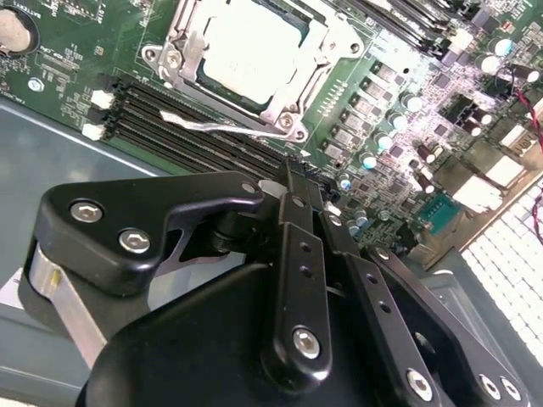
- I'm trying to tell which is farther from the camera, the metal-framed socket at (180, 63) or the point at (104, 275).
a. the metal-framed socket at (180, 63)
b. the point at (104, 275)
- a
- What is the distance between the camera and the point at (66, 393)?
a. 10 cm
b. 4 cm
- a
- Range to the square silver-grey cpu at (248, 49)?
a. 17 cm
b. 27 cm
c. 11 cm
- a
